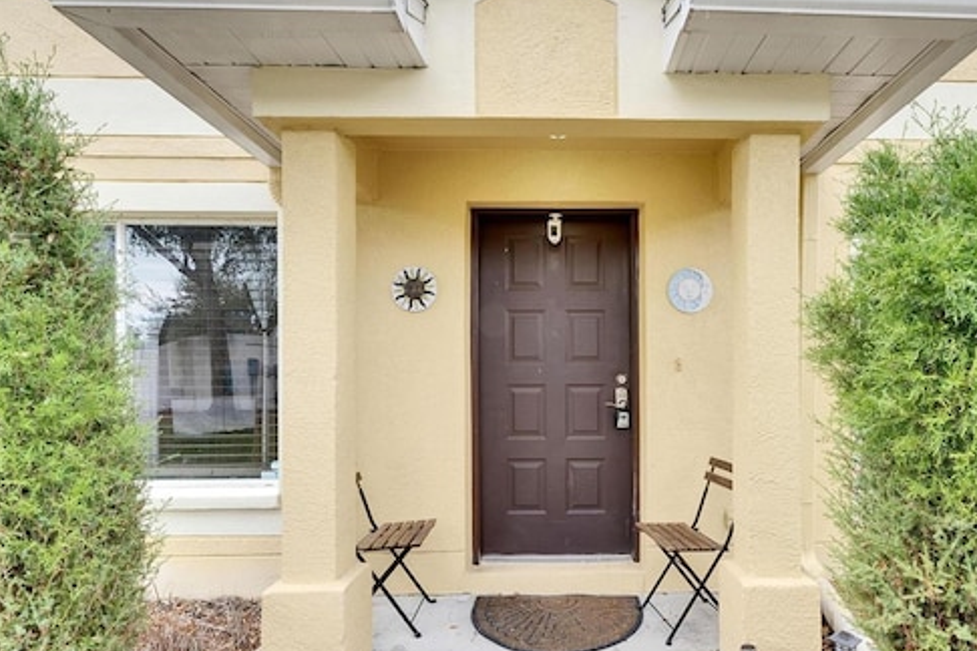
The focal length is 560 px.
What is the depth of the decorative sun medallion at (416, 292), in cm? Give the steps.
Edge pixels: (390, 289), (437, 289)
Actual size ≈ 30.1 cm
Size in the image = 437 - 390 = 47 px
Depth = focal length · actual size / size in the image = 560 · 30.1 / 47 = 358.6 cm
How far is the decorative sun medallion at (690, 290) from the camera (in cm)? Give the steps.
Edge pixels: (689, 267), (689, 314)
Actual size ≈ 30.5 cm
Size in the image = 314 - 267 = 47 px
Depth = focal length · actual size / size in the image = 560 · 30.5 / 47 = 363.4 cm
